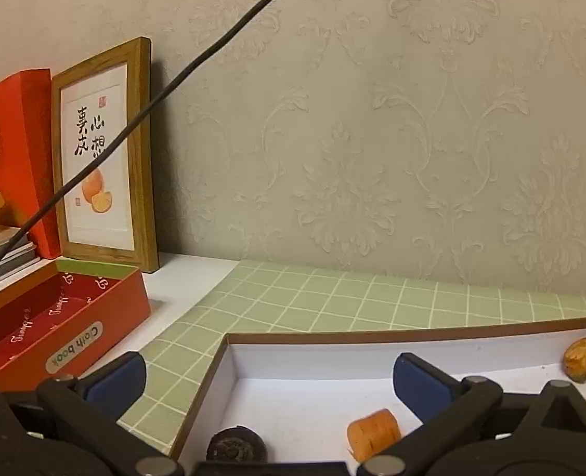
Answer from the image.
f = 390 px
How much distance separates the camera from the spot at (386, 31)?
About 0.395 m
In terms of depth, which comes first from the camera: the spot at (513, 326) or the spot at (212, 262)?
The spot at (513, 326)
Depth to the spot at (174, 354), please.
About 0.348 m
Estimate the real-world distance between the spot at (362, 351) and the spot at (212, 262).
About 0.326 m
